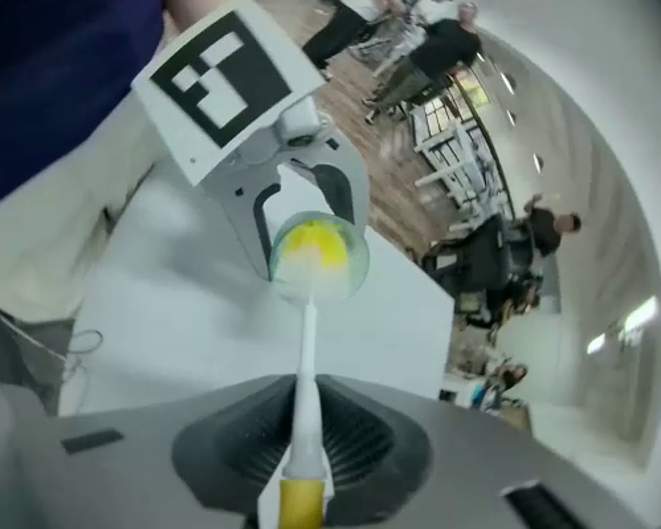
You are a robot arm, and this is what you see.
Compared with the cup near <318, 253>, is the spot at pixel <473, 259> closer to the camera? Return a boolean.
false
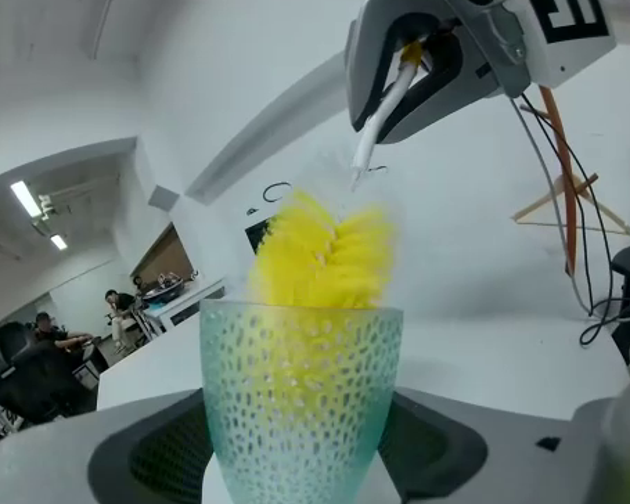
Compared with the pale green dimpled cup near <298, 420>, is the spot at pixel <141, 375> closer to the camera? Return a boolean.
false
